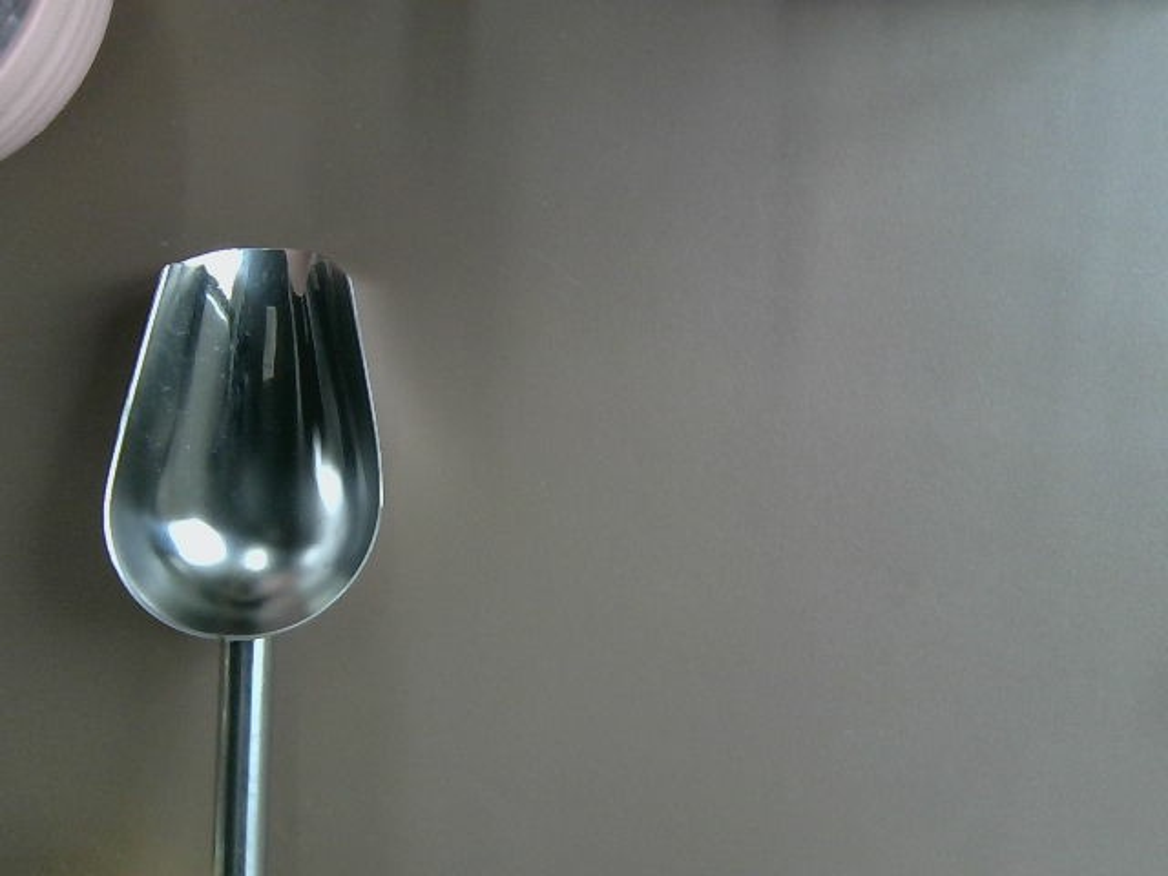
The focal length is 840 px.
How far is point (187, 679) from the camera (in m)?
0.35
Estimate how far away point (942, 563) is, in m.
0.37
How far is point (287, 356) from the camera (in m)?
0.33
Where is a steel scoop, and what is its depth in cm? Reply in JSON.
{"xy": [245, 473], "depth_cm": 32.9}
